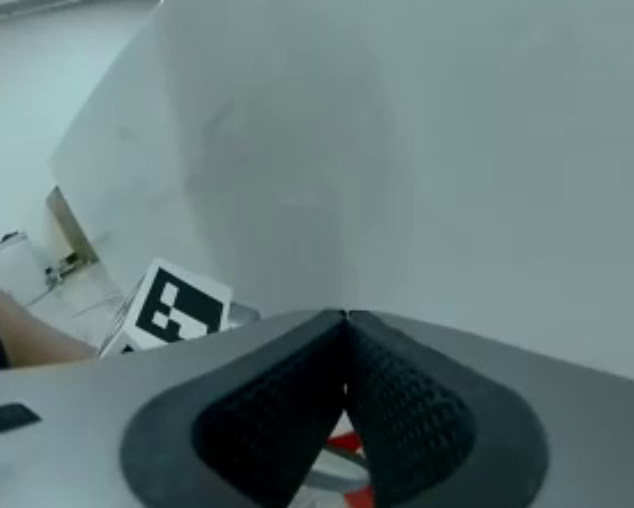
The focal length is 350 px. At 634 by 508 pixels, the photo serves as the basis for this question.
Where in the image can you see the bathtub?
[529,26]

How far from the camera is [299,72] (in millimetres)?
304

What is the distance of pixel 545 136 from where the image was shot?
22.3 cm

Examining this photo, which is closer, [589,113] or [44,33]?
[589,113]

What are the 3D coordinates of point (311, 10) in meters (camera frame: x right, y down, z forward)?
(-0.009, -0.216, 0.261)

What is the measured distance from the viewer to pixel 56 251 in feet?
9.87

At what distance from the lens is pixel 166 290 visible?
0.23 meters

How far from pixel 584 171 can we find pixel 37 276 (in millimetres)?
3291

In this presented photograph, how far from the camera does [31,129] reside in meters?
2.77

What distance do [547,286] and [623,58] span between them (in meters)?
0.21

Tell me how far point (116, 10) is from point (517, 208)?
4729mm

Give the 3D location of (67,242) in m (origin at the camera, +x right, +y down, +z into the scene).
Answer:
(-2.333, 0.022, 3.002)

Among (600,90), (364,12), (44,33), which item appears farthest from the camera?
(44,33)

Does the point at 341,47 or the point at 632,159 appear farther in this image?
the point at 341,47

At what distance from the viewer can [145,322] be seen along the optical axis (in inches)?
7.85

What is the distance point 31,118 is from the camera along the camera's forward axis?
2.75 meters

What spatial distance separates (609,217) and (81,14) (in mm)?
4680

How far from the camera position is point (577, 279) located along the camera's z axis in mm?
285
